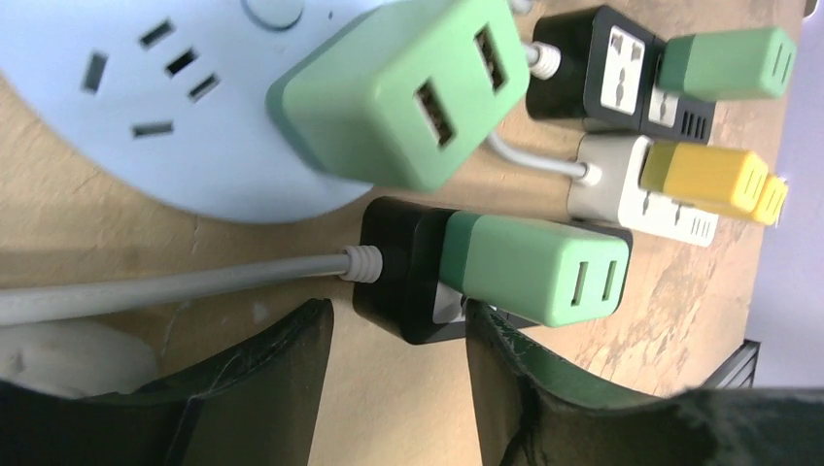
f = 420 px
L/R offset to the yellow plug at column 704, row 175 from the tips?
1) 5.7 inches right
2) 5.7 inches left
1
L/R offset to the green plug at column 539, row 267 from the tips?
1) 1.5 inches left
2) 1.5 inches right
2
